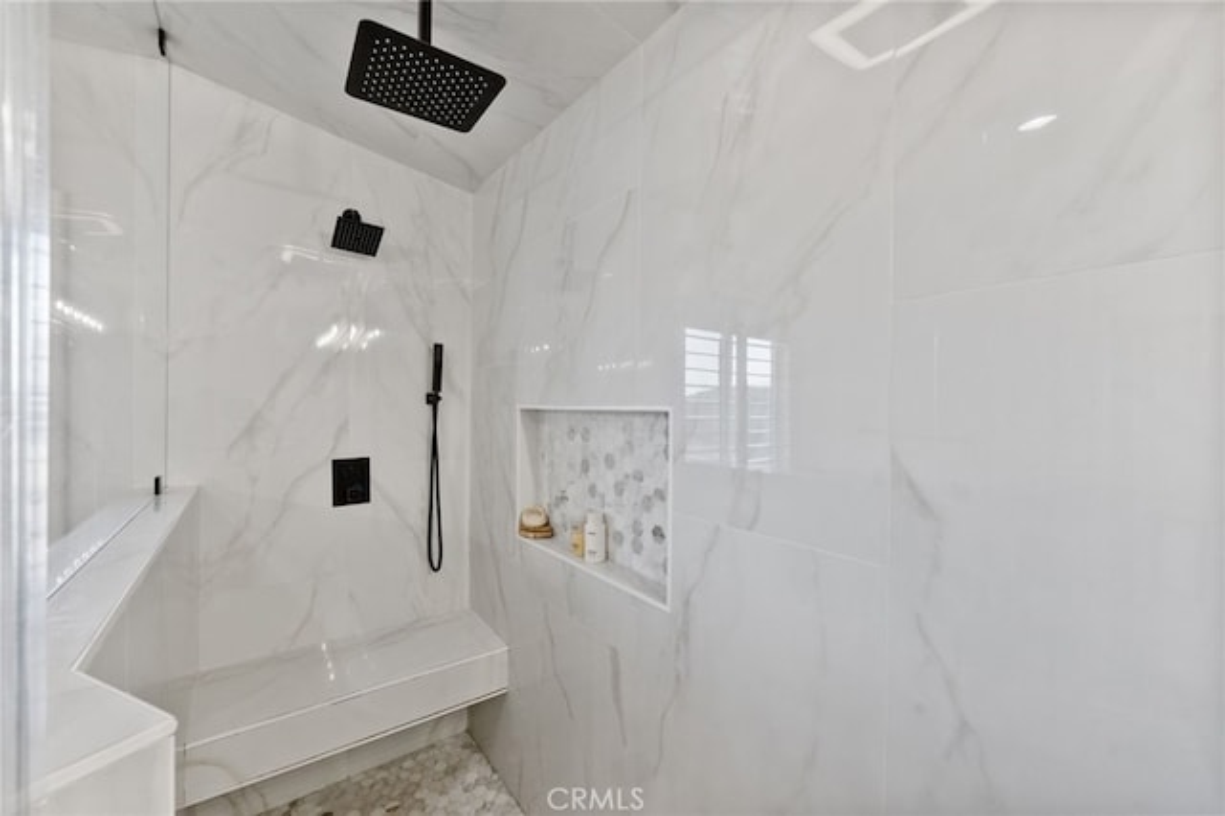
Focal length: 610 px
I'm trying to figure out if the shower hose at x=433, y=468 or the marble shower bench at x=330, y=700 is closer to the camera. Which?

The marble shower bench

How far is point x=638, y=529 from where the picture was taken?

6ft

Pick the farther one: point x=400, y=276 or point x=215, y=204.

Point x=400, y=276

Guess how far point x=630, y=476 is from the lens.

6ft

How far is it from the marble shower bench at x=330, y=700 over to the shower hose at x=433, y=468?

3ft

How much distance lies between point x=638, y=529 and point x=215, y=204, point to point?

5ft

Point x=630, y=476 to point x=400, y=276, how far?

4ft

